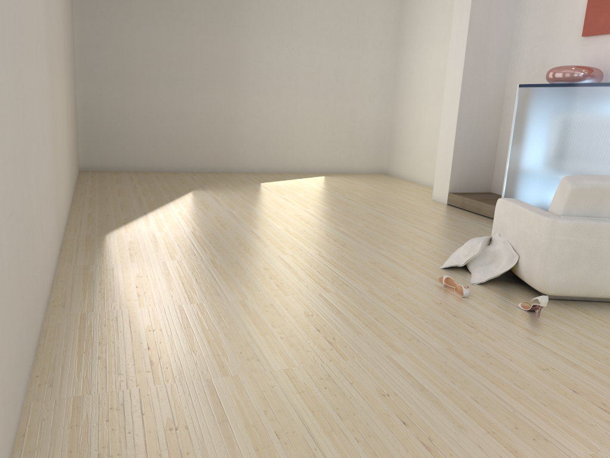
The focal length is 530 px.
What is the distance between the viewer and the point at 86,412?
2035 mm

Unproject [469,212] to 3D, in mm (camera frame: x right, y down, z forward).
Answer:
(2078, -215, 6689)

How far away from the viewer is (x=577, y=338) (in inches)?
118

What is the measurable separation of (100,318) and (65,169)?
259 cm

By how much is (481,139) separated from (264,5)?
4171 millimetres

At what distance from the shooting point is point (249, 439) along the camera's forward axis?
194 centimetres

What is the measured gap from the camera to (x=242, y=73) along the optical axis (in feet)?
28.6

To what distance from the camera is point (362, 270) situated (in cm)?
403

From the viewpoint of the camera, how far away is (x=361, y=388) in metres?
2.33

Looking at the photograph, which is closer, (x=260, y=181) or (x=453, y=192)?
(x=453, y=192)

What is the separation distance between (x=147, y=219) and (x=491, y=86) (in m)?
4.71

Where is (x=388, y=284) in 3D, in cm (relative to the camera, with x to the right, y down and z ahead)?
(59, 39, 373)

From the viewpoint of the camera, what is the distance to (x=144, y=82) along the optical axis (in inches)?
324

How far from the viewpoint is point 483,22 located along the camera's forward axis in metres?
6.67

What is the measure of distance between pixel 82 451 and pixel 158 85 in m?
7.32

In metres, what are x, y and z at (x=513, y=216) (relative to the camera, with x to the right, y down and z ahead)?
(1.55, -0.10, 3.93)

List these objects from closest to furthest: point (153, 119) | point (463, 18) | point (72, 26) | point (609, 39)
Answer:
point (609, 39), point (463, 18), point (72, 26), point (153, 119)

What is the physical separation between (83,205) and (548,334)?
187 inches

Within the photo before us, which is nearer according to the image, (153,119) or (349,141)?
(153,119)

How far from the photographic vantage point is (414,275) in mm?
3967

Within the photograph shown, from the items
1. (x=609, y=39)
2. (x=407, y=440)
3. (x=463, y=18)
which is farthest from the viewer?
(x=463, y=18)

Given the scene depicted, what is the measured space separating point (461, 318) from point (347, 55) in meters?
7.09

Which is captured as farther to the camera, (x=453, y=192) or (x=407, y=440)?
(x=453, y=192)
